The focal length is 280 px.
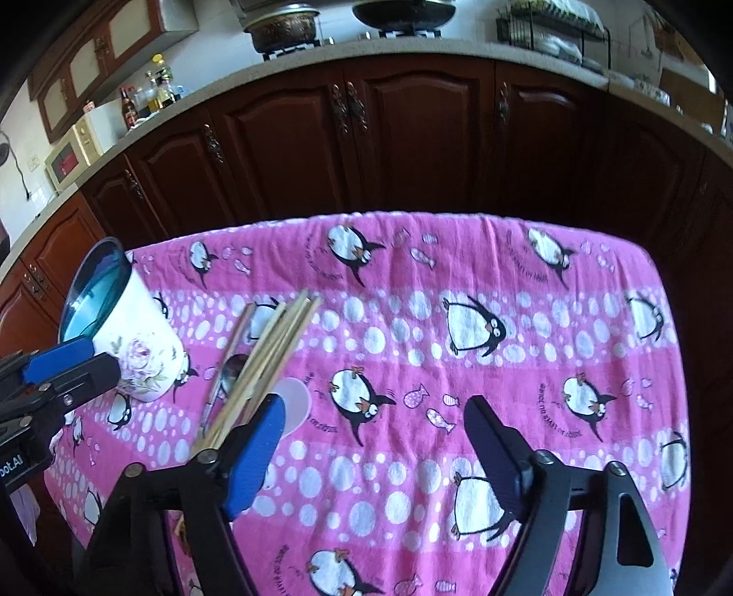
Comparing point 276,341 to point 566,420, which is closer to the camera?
point 566,420

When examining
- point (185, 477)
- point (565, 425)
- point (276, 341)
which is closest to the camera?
point (185, 477)

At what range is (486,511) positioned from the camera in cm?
14.6

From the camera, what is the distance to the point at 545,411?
0.181 m

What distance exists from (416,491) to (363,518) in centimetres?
4.0

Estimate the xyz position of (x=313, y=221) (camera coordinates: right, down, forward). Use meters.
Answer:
(-0.058, -0.108, 0.274)

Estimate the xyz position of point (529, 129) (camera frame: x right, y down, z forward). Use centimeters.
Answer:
(46.5, -57.1, 57.1)

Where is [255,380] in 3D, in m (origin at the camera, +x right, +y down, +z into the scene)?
(-0.095, 0.046, 0.221)

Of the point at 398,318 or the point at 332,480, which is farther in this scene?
the point at 398,318

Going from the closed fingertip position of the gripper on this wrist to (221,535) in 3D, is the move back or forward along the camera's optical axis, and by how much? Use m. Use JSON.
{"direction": "back", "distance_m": 0.085}

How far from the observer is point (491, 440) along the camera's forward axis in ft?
0.274

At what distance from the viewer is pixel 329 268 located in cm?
26.3

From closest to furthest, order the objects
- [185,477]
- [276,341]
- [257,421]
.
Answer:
1. [185,477]
2. [257,421]
3. [276,341]

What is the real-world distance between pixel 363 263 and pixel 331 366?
9.8 centimetres

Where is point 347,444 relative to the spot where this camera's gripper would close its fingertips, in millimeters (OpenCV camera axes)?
(-16, 49, 63)

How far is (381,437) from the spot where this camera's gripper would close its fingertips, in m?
0.076

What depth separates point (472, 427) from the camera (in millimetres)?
101

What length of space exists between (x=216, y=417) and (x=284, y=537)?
0.119 meters

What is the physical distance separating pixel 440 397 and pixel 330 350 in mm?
99

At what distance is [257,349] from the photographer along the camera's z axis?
0.232m

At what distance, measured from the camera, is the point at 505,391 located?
0.647ft

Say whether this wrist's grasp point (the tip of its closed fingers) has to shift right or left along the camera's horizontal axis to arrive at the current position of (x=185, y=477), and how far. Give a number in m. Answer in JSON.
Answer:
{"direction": "left", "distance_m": 0.054}

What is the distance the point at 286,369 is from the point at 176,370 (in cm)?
13.5

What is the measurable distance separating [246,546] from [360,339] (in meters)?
0.197

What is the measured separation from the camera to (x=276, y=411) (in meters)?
0.106

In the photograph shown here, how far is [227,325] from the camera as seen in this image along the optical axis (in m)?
0.275
